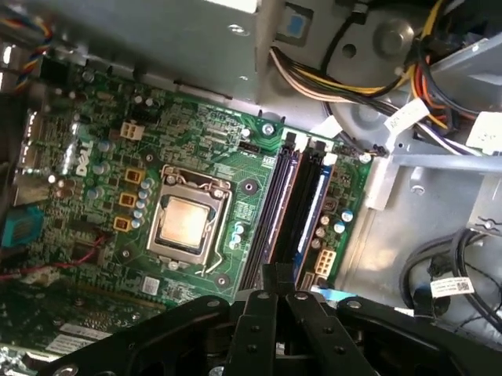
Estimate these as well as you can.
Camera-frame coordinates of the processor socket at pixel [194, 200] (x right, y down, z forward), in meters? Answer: (-0.041, 0.006, 0.223)
